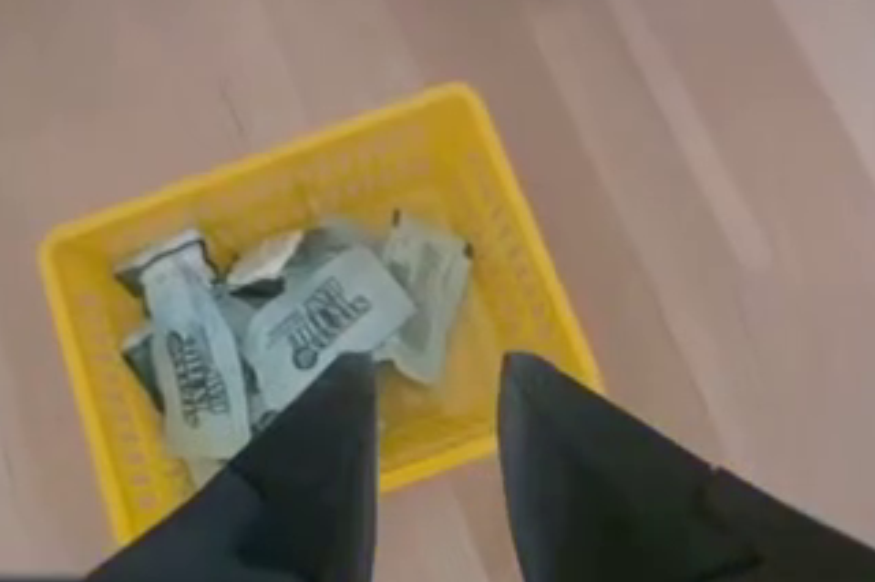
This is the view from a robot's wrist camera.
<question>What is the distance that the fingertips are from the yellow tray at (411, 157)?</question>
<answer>0.212 m</answer>
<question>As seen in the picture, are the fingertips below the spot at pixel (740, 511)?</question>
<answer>no</answer>
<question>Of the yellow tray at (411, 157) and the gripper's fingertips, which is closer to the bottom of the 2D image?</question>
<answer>the gripper's fingertips</answer>
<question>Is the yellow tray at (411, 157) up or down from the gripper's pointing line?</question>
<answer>down</answer>
